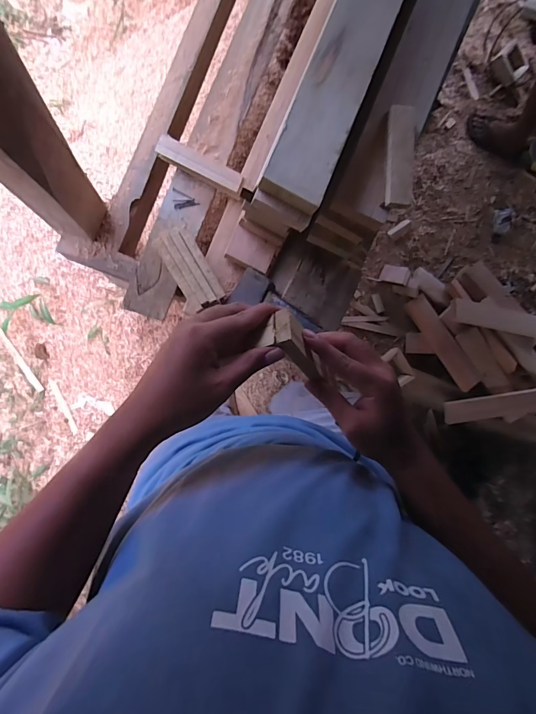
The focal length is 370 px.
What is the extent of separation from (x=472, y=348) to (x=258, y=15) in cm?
118.9

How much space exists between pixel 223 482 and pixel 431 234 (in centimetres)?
142.2

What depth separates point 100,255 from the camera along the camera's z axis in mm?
644

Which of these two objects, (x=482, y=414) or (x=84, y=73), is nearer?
(x=482, y=414)

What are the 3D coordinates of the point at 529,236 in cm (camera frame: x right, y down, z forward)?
(106.1, -48.9, 149.1)

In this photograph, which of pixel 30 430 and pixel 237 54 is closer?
pixel 237 54

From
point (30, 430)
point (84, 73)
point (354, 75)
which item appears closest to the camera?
point (354, 75)

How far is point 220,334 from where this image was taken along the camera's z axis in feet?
1.063

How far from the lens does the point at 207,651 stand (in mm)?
190

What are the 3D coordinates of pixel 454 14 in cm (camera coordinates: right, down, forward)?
(27.3, -50.3, 53.5)

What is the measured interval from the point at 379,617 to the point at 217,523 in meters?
0.123

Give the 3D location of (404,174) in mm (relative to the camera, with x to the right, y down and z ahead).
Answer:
(183, -245, 491)

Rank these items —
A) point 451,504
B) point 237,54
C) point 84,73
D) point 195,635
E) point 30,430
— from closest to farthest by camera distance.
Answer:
point 195,635 < point 451,504 < point 237,54 < point 30,430 < point 84,73

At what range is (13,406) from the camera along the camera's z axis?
1.484m

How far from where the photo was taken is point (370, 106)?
0.523m

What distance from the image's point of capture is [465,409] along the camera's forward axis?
1.392 metres

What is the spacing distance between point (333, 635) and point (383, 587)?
48 mm

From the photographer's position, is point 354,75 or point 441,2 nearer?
point 354,75

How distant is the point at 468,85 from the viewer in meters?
1.400

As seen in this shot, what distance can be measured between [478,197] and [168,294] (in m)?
1.383

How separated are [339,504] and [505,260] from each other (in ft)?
5.134

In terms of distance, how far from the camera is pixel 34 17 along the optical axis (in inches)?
65.59

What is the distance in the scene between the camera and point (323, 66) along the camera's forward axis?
0.453 meters
